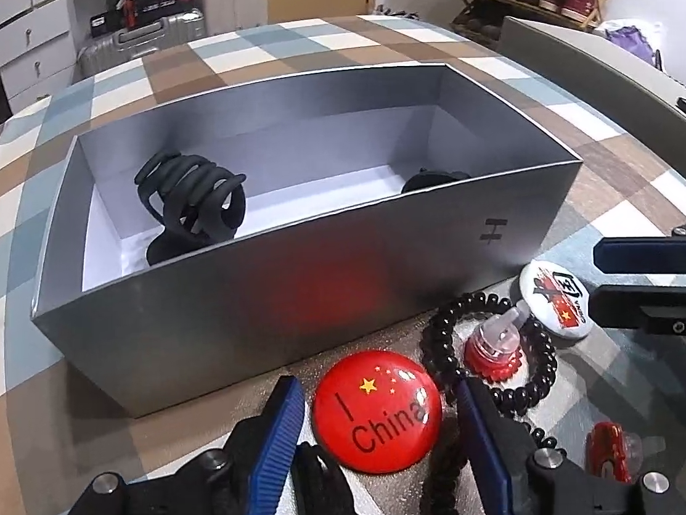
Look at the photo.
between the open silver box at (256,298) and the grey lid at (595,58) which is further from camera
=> grey lid
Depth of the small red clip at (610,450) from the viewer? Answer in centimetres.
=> 11
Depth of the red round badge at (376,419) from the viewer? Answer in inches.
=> 5
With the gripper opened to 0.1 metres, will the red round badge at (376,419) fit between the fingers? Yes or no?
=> yes
